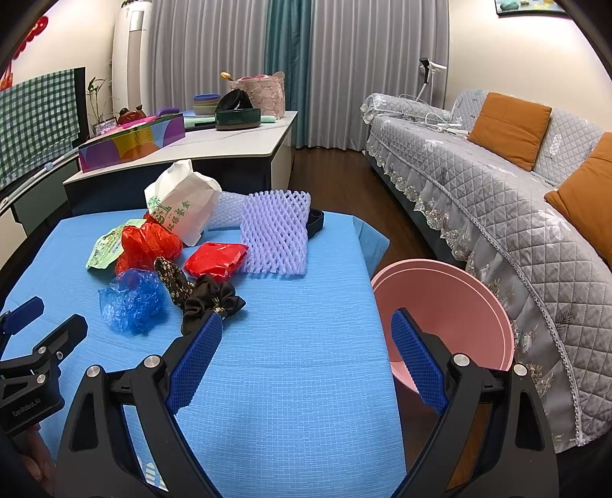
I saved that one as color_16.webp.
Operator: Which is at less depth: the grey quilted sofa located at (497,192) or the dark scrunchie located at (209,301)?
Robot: the dark scrunchie
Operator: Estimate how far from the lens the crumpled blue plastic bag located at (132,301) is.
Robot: 19.4 centimeters
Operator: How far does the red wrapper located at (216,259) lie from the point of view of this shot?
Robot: 25.2 centimeters
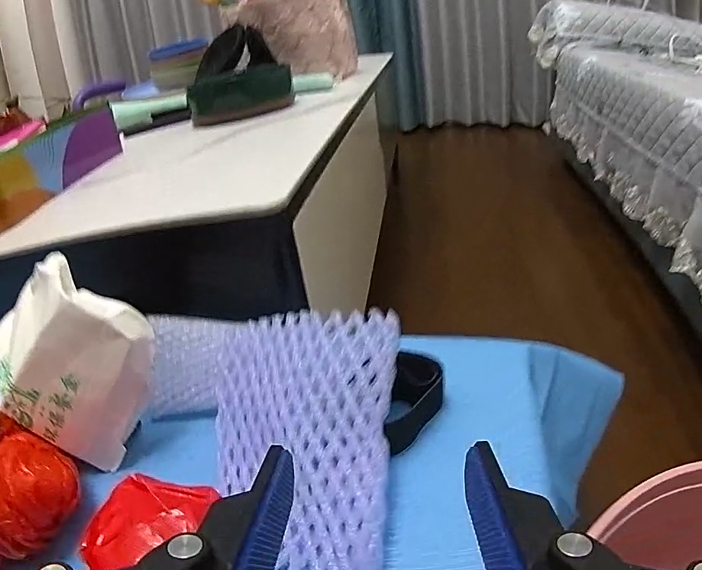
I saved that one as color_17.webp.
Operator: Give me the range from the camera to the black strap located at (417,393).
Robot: 23.9 centimeters
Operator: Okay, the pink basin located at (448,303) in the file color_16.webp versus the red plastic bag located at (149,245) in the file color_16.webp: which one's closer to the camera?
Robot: the red plastic bag
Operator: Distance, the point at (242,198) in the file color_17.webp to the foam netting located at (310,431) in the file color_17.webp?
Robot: 15.8 centimeters
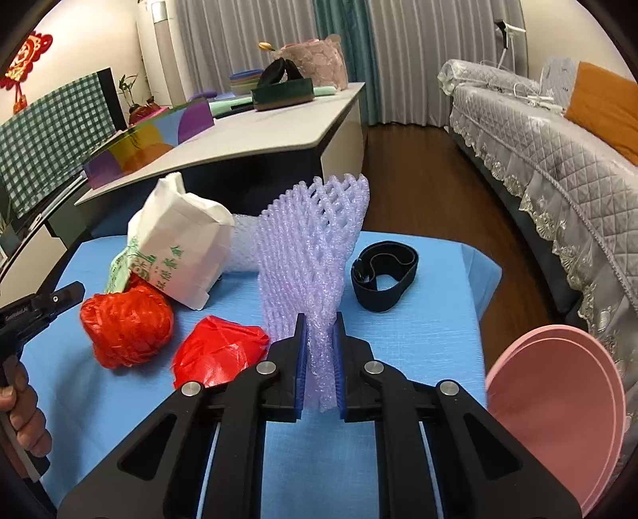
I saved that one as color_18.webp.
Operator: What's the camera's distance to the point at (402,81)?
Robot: 143.6 centimeters
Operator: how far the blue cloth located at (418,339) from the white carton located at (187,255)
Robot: 19.2 centimeters
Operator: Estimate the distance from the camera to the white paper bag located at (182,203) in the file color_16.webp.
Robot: 28.8 centimeters
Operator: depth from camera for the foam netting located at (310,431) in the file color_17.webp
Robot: 20.9 centimeters
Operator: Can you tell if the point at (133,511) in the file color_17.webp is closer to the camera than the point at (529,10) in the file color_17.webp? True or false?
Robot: true
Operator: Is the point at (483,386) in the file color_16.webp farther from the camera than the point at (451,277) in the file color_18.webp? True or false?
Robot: false
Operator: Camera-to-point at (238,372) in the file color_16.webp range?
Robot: 18.0 centimeters
